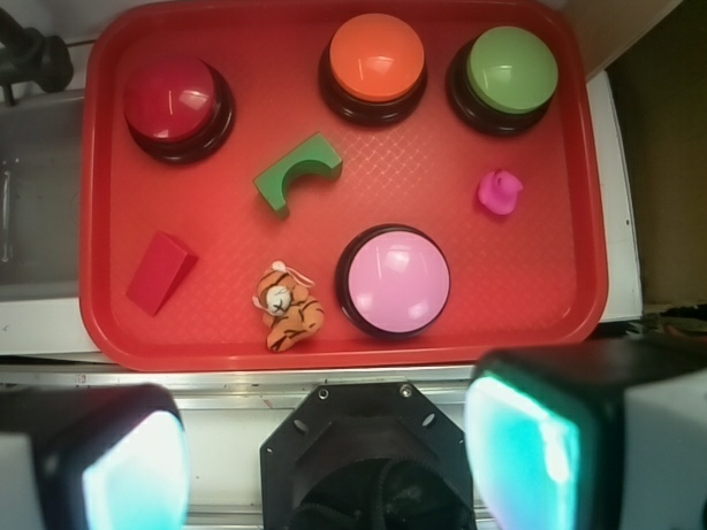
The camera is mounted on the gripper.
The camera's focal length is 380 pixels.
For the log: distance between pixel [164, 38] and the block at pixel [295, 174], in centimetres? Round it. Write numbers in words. Seventeen centimetres
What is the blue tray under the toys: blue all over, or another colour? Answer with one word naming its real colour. Red
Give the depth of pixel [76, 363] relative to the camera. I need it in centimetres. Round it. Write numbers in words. Twenty-eight centimetres
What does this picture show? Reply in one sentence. A red tray holds four round push buttons, two toy blocks, a small plush tiger and a tiny pink rubber duck, with a gripper at the bottom of the view.
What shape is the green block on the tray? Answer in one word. Arch
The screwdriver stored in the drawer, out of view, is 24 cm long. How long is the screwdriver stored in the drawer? The screwdriver is 24 cm long.
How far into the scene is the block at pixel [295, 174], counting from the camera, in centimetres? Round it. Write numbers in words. Twenty-eight centimetres
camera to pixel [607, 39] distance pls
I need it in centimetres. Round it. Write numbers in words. Twenty-nine centimetres
